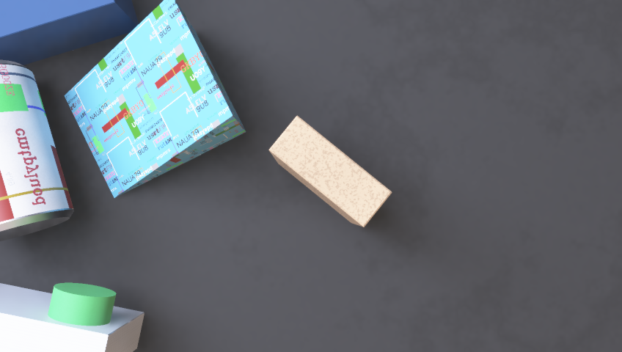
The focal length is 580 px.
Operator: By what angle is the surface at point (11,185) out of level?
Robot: approximately 32 degrees
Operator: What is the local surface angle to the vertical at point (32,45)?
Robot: approximately 0 degrees
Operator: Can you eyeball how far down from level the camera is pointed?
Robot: approximately 87 degrees
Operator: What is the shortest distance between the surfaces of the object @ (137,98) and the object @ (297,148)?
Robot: approximately 1.3 in
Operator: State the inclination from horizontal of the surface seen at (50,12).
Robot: approximately 0 degrees
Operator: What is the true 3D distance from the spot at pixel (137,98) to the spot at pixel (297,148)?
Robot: approximately 5.3 in
